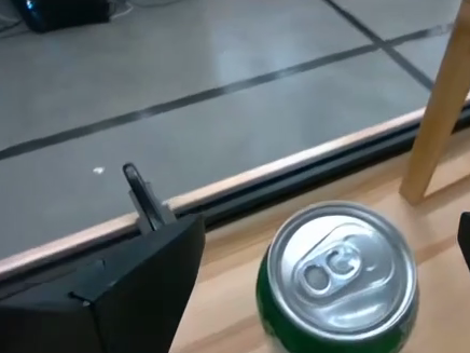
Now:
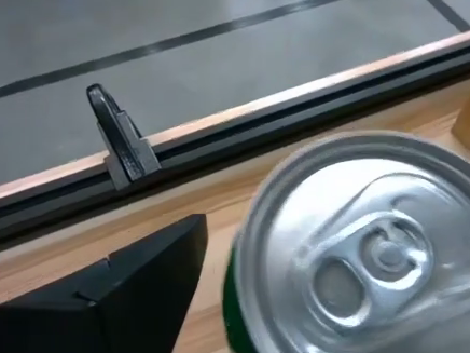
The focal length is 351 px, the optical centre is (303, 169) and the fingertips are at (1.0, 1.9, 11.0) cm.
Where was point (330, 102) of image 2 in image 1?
[311, 170]
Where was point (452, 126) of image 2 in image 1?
[399, 188]
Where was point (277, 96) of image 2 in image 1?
[268, 168]
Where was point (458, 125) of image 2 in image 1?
[403, 187]
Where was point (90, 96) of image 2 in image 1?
[126, 172]
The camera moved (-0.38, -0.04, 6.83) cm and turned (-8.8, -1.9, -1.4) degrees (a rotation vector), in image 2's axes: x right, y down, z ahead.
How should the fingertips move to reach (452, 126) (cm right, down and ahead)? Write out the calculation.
In image 1: (399, 188)
Lens distortion: small
Corrected for the turn = (399, 188) rotated by (8.8, 1.9, 1.4) degrees = (412, 136)
Disparity in x = 412 − 452 = -40 px
Pixels from centre = 412 − 303 = 109 px
Depth = (focal length × move right − pixels from centre × move ahead) ÷ disparity = (351 × (-0.38) − 109 × 6.83) ÷ (-40) = (-133.38 − 744.47) ÷ (-40) = -877.85 ÷ (-40) = 21.9 cm
Right of the camera = (x − centre x) × depth ÷ focal length = (452 − 303) × 21.9 ÷ 351 = 9.3 cm
Down from the camera = (y − centre y) × depth ÷ focal length = (126 − 169) × 21.9 ÷ 351 = -2.7 cm
From the fingertips = (right, down, depth) − fingertips = (9.3, -2.7, 21.9) − (1.0, 1.9, 11.0) = (8.3, -4.6, 10.9) cm
Is that point where the fingertips would close? no
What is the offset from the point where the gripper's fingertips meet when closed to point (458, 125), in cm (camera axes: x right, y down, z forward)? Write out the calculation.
In image 1: (403, 187)
Lens distortion: small
Corrected for the turn = (403, 187) rotated by (8.8, 1.9, 1.4) degrees = (416, 135)
Disparity in x = 416 − 458 = -42 px
Pixels from centre = 416 − 303 = 113 px
Depth = (focal length × move right − pixels from centre × move ahead) ÷ disparity = (351 × (-0.38) − 113 × 6.83) ÷ (-42) = (-133.38 − 771.79) ÷ (-42) = -905.17 ÷ (-42) = 21.6 cm
Right of the camera = (x − centre x) × depth ÷ focal length = (458 − 303) × 21.6 ÷ 351 = 9.5 cm
Down from the camera = (y − centre y) × depth ÷ focal length = (125 − 169) × 21.6 ÷ 351 = -2.7 cm
From the fingertips = (right, down, depth) − fingertips = (9.5, -2.7, 21.6) − (1.0, 1.9, 11.0) = (8.5, -4.6, 10.6) cm
Is that point where the fingertips would close? no
